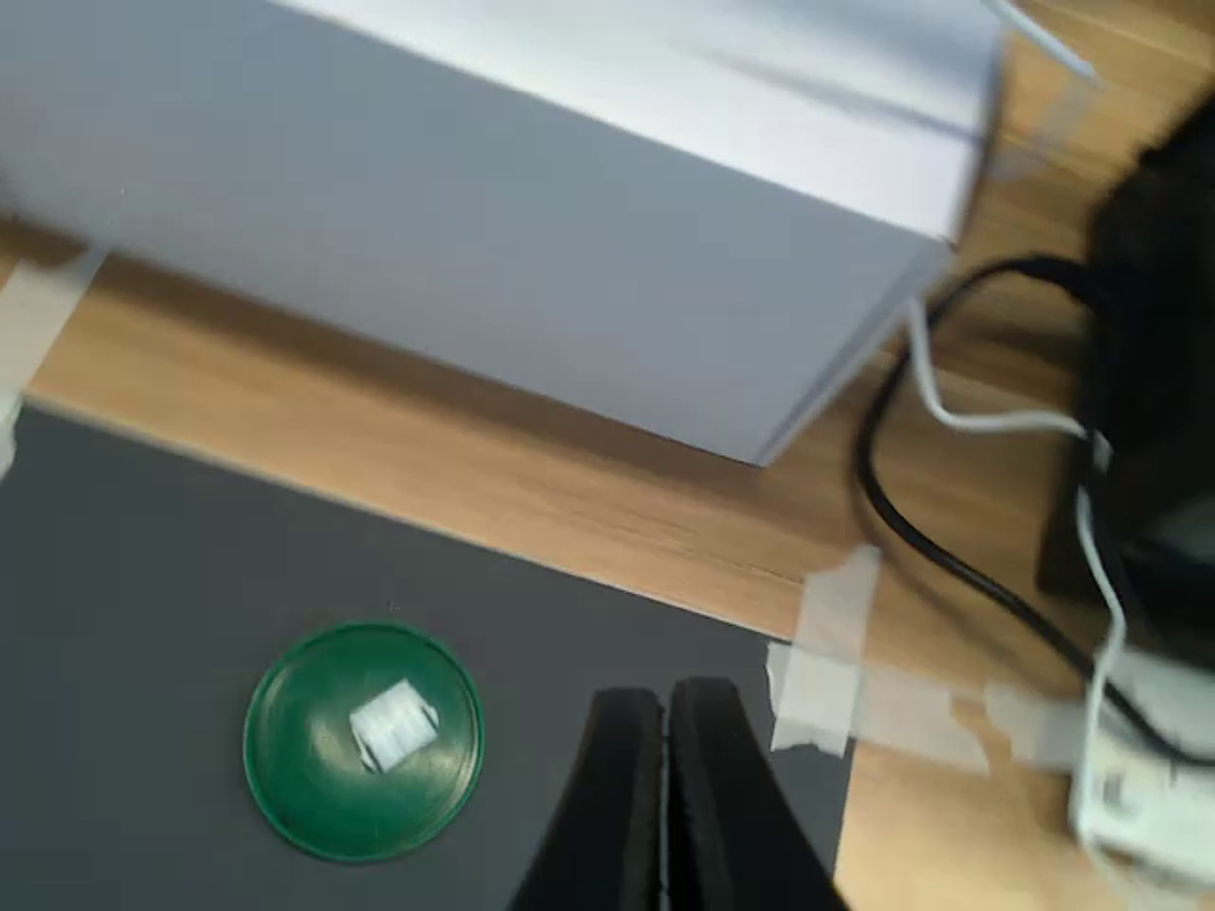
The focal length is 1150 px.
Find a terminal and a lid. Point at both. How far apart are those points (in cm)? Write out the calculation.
Terminal: at (395, 722), depth ≈ 44.7 cm
Lid: at (306, 799), depth ≈ 43.1 cm
Difference in the image plane ≈ 3.9 cm
Depth difference = 44.7 - 43.1 = 1.6 cm
Distance = √(difference in the image plane² + depth difference²) = √(3.9² + 1.6²) = 4.2 cm
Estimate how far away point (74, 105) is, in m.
0.409
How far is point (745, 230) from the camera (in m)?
0.359
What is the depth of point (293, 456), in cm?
48.5
